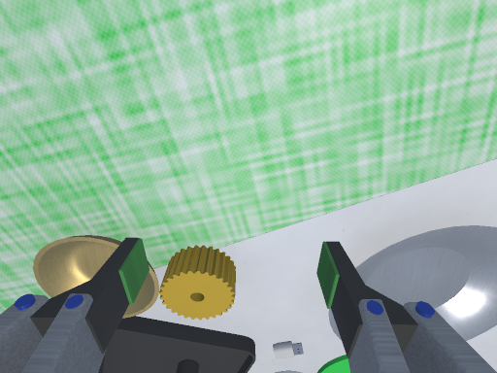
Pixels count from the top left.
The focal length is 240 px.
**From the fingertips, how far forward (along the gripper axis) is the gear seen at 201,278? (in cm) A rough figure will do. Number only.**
3

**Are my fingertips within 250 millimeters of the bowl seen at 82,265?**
yes

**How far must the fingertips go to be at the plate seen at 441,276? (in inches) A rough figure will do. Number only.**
7

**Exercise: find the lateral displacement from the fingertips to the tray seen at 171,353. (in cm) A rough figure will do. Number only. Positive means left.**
7

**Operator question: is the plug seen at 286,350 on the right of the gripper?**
yes

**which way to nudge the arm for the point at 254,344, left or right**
right

